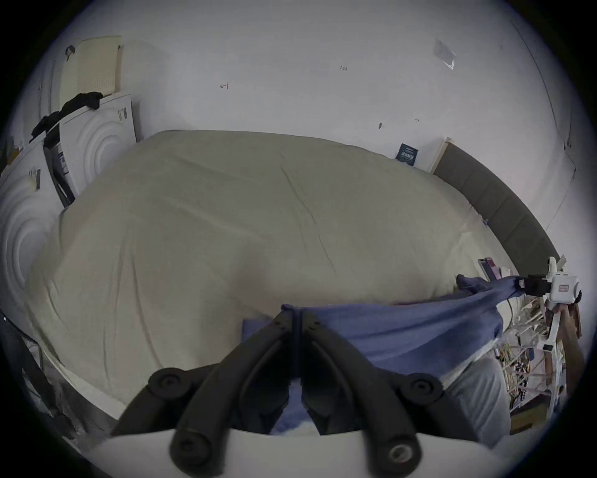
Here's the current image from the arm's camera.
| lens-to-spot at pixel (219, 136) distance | 698 millimetres |
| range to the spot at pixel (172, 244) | 267 millimetres |
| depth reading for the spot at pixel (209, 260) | 264 millimetres |
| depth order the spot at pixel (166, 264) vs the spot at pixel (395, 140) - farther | the spot at pixel (395, 140) |
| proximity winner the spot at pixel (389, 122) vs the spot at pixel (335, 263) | the spot at pixel (335, 263) |
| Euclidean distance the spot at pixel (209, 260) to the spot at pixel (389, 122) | 1263 millimetres |
